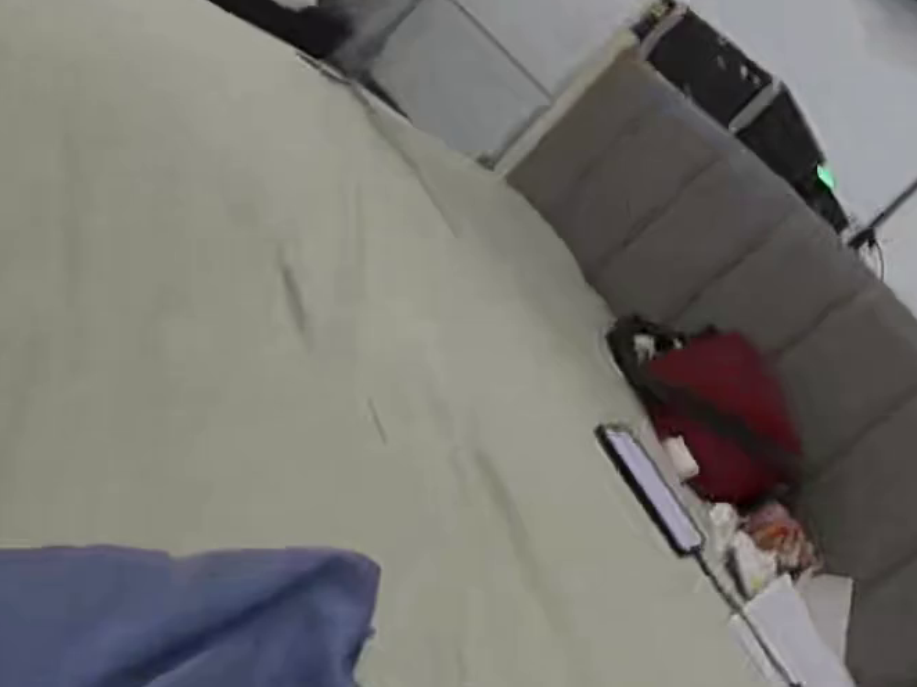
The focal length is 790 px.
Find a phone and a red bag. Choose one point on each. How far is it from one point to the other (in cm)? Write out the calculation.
Phone: at (626, 449), depth ≈ 82.6 cm
Red bag: at (709, 389), depth ≈ 95.9 cm
Difference across the image ≈ 16.3 cm
Depth difference = 95.9 − 82.6 = 13.3 cm
Total distance = √(difference across the image² + depth difference²) = √(16.3² + 13.3²) = 21.0 cm
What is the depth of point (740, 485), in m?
0.913
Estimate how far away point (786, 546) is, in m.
0.860
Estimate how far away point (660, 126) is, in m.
1.226
